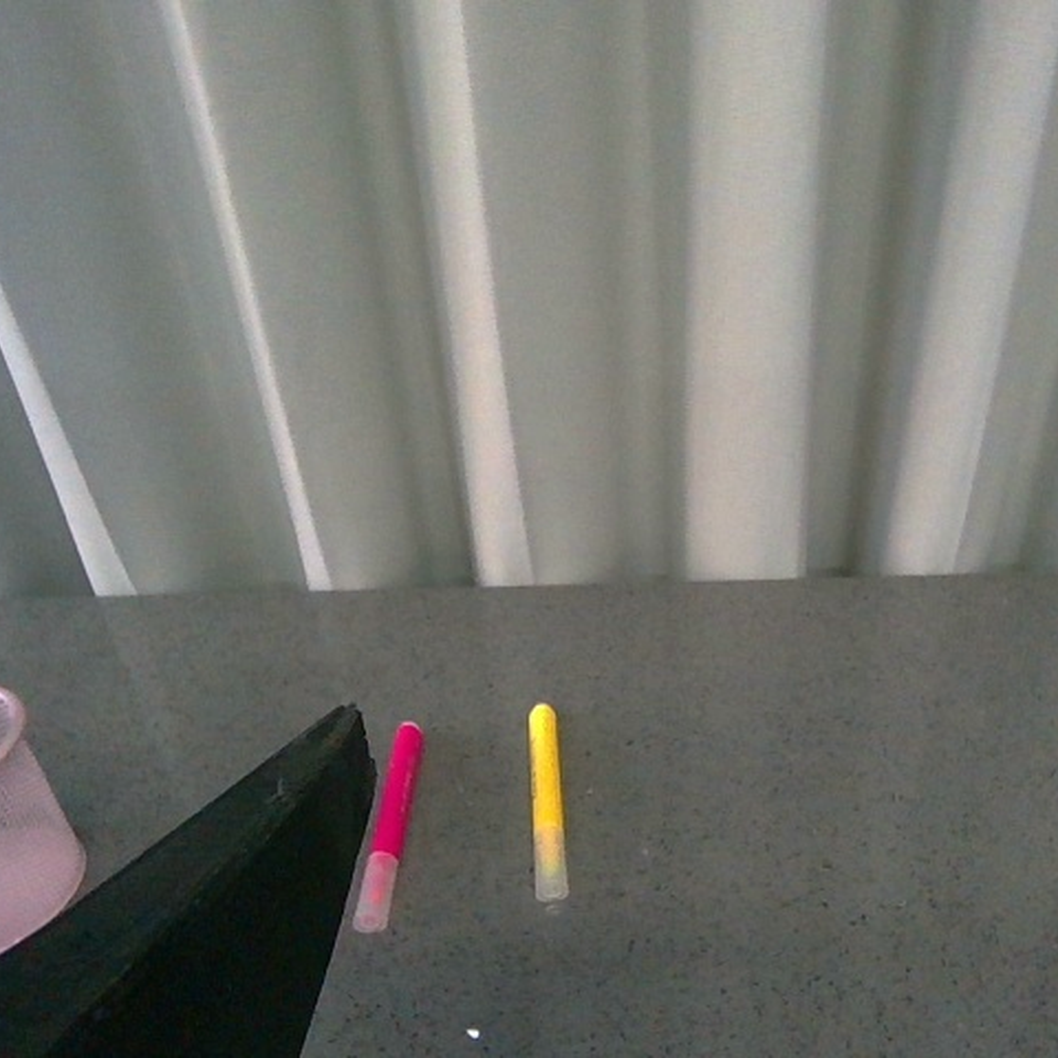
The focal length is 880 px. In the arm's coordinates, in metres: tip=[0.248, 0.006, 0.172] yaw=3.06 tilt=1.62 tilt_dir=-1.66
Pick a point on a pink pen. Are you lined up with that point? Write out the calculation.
Pink pen: at (393, 814)
Where the gripper would land if lowered vertically: below the image
Gap right in the image ≈ -0.144 m
Gap up in the image ≈ 0.260 m
Image right, in the arm's axes = (cos(yaw), sin(yaw)) = (cos(3.06), sin(3.06)) = (-0.997, 0.082)
Image up, in the arm's axes = (-sin(yaw), cos(yaw)) = (-0.082, -0.997)
Move = gap right × image right + gap up × image up = -0.144 × (-0.997, 0.082) + 0.260 × (-0.082, -0.997) = (0.122, -0.271) m
Goal = tip + move = (0.248, 0.006) + (0.122, -0.271) = (0.370, -0.265) m
Length of the move = √(0.122² + (-0.271)²) = 0.297 m
Lined up (within 0.02 m)? 0.297 ≥ 0.02, so no
